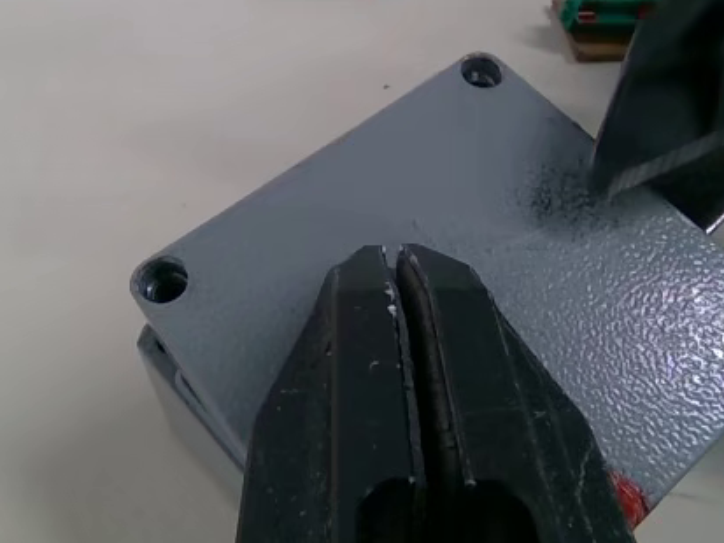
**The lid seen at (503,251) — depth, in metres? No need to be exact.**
roughly 0.11 m

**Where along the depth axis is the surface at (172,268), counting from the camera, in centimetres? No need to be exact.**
roughly 11 cm

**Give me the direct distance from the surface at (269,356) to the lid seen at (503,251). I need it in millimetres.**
roughly 41 mm

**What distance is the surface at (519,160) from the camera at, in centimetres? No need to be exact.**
roughly 12 cm

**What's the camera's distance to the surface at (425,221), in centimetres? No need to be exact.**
roughly 11 cm

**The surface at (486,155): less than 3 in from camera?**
no

